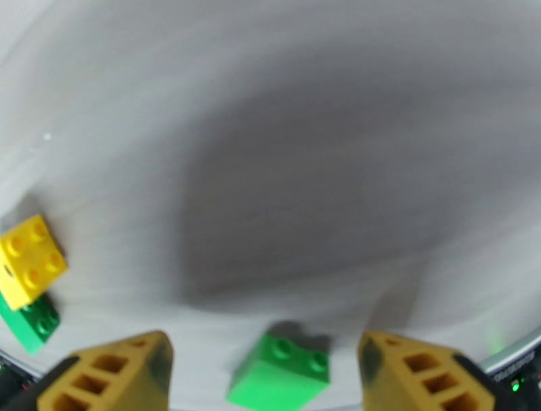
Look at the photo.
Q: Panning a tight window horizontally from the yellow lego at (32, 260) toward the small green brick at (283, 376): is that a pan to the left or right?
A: right
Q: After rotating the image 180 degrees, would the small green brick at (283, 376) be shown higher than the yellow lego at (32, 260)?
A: yes
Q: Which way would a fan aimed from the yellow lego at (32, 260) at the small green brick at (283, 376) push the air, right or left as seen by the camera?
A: right
